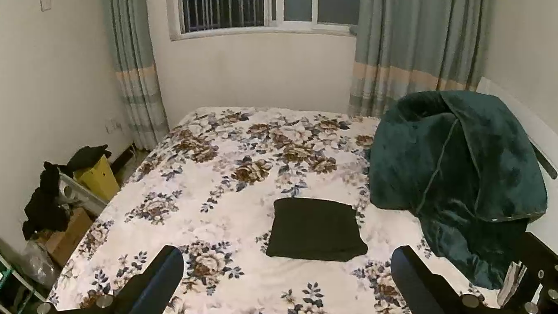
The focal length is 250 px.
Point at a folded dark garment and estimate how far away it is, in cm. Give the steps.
Pixel: (316, 235)
Edge pixels: (272, 226), (359, 233)
Apparent size = √((359 − 272)² + (233 − 226)²) = 87 px
True size ≈ 30.8 cm
Depth = focal length × true size / apparent size = 250 × 30.8 / 87 = 88.5 cm
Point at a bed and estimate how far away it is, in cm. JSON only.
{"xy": [210, 289], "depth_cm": 67.1}
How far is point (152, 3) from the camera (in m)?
1.480
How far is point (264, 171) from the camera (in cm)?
111.7
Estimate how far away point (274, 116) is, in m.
1.532
